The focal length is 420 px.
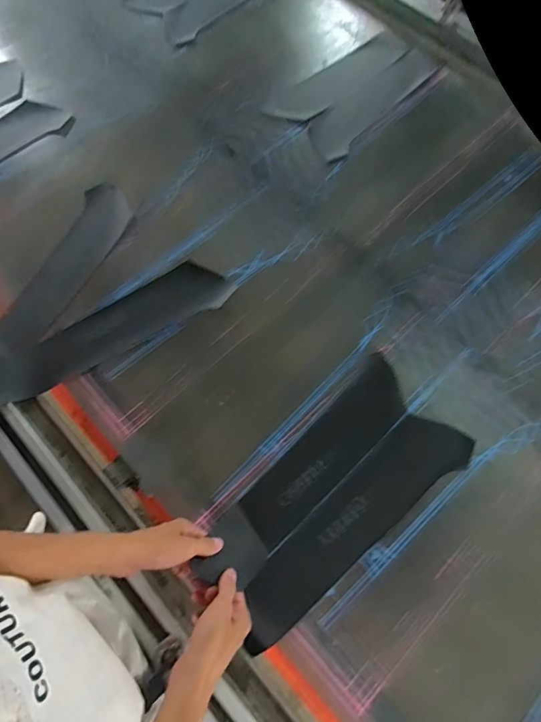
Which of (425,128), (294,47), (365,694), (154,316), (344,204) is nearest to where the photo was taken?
(365,694)

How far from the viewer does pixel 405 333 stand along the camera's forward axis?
738 millimetres

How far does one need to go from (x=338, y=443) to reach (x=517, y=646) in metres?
0.351

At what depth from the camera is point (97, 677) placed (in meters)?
0.367

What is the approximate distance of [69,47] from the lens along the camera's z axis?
1002 mm

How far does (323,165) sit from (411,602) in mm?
806

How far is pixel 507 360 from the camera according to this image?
71.6cm

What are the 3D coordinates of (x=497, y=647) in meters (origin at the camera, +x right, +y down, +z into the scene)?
(0.304, 0.383, 0.556)

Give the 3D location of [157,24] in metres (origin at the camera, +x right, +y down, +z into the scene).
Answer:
(-0.285, -0.845, 1.046)

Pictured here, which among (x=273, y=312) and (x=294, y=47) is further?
(x=294, y=47)

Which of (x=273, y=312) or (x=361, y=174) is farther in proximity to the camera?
(x=361, y=174)

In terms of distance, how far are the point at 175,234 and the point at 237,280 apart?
0.501ft

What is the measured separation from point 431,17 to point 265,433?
3.862 feet

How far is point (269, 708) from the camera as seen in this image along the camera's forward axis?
0.535 meters

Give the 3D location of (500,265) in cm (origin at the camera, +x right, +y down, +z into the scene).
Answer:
(43.5, -18.0, 78.8)

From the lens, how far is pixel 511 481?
645 millimetres

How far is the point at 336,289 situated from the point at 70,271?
483 millimetres

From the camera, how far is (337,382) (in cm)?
69.2

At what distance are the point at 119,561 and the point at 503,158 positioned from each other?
1014mm

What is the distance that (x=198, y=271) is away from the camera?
76.5 cm

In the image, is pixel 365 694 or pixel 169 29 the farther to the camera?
pixel 169 29

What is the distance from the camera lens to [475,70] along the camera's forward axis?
40.41 inches

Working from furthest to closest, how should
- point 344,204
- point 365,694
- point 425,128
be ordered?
point 425,128
point 344,204
point 365,694
